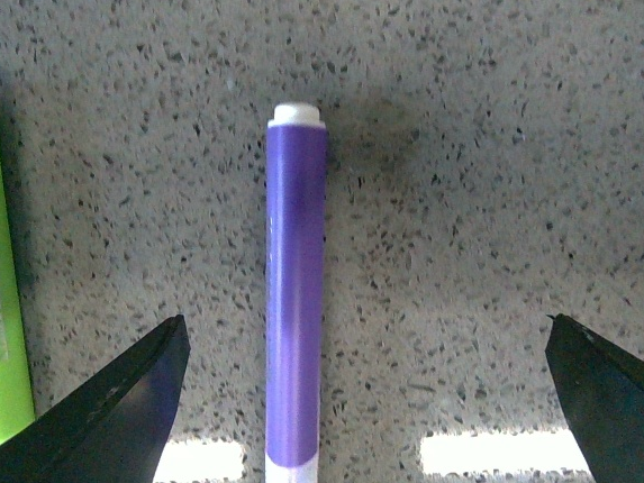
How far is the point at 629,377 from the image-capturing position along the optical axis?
7.8 cm

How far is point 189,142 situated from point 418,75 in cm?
6.7

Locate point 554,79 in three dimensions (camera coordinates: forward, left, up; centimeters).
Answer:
(12.4, -6.5, 4.5)

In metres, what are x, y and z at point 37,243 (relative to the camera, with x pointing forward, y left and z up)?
(0.131, 0.084, -0.001)

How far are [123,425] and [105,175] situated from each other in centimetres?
8.0

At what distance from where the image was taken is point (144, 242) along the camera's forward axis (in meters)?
0.131

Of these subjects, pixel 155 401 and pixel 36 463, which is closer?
pixel 36 463

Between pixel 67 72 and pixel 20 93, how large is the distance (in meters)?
0.015

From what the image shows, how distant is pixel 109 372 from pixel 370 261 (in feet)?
0.250

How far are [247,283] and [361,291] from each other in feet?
0.110

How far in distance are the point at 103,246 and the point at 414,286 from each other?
0.092 meters

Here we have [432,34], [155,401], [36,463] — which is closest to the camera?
[36,463]

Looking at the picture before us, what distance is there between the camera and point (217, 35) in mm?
123

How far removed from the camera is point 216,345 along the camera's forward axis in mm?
134

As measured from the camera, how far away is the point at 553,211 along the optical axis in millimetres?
129

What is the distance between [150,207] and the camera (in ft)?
0.425

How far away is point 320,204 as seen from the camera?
0.398 ft

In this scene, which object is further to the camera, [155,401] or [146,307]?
[146,307]

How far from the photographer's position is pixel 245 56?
123mm

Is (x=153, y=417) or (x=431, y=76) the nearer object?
(x=153, y=417)

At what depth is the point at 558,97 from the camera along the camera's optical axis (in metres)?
0.124

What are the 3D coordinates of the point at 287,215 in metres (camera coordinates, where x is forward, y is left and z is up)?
(0.119, 0.009, 0.007)

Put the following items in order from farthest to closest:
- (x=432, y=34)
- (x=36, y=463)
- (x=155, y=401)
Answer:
(x=432, y=34)
(x=155, y=401)
(x=36, y=463)
